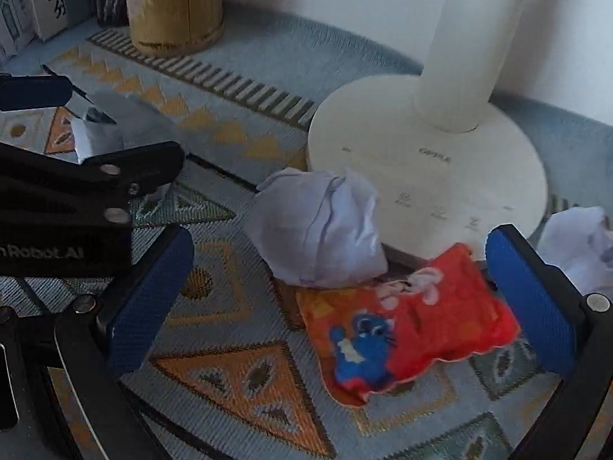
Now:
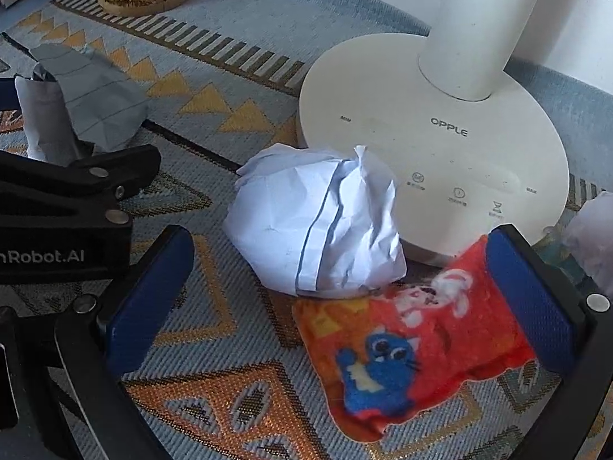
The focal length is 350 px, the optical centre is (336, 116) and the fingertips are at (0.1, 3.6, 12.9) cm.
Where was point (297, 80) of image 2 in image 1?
[308, 117]
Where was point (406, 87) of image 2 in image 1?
[400, 122]
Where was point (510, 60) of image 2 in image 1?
[494, 95]
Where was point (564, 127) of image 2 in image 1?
[549, 152]
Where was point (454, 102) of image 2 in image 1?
[442, 134]
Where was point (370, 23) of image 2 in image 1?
[375, 64]
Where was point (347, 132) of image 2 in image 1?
[347, 160]
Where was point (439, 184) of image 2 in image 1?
[423, 202]
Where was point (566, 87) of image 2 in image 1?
[552, 116]
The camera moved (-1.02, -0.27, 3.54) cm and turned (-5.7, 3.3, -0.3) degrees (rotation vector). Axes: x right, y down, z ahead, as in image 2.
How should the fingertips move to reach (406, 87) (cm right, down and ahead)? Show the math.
Match in image 1: (400, 122)
Lens distortion: small
With the camera's turn undone = (400, 122) rotated by (5.7, -3.3, 0.3) degrees = (380, 87)
Shift in x = 380 - 406 = -26 px
Pixels from centre = 380 - 336 = 44 px
Depth = (focal length * move right - pixels from centre * move ahead) / shift = (350 * (-1.02) - 44 * 3.54) / (-26) = (-357 - 155.76) / (-26) = -512.76 / (-26) = 19.7 cm
Right of the camera = (x - centre x) * depth / focal length = (406 - 336) * 19.7 / 350 = 3.9 cm
Down from the camera = (y - centre y) * depth / focal length = (87 - 116) * 19.7 / 350 = -1.6 cm
Offset = (right, down, depth) - fingertips = (3.9, -1.6, 19.7) - (0.1, 3.6, 12.9) = (3.8, -5.2, 6.8) cm
If I closed now, would that point be between the fingertips? no
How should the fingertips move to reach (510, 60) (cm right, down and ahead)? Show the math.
Match in image 1: (494, 95)
Lens distortion: too large to triangulate
Estimated depth: about 24.4 cm
Right of the camera: about 13.4 cm
Down from the camera: about -4.3 cm
Offset = (right, down, depth) - fingertips = (13.4, -4.3, 24.4) - (0.1, 3.6, 12.9) = (13.3, -7.9, 11.5) cm
If I closed now, would that point be between the fingertips? no
